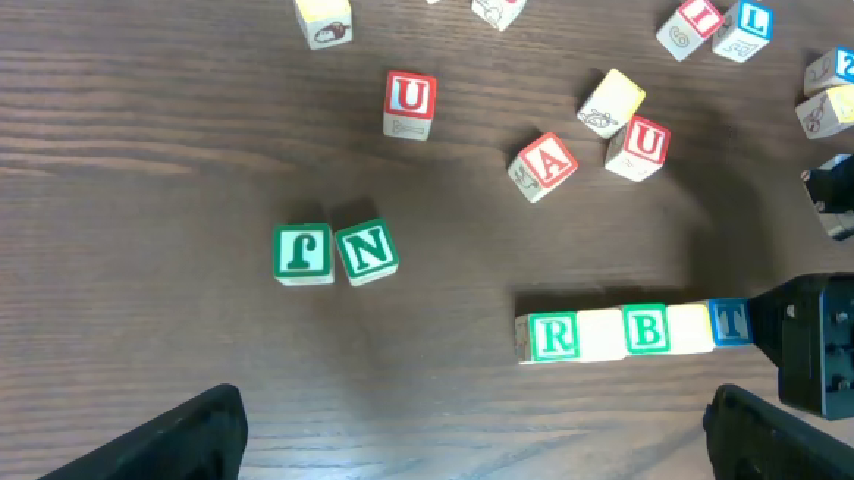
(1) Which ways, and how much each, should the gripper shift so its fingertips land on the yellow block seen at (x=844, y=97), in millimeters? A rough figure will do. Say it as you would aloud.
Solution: right by two hundred eighty-six millimetres, up by fourteen millimetres and forward by three hundred five millimetres
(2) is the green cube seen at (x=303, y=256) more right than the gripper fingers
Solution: no
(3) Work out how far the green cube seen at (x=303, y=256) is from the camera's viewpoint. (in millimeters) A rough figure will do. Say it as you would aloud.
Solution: two hundred sixty-one millimetres
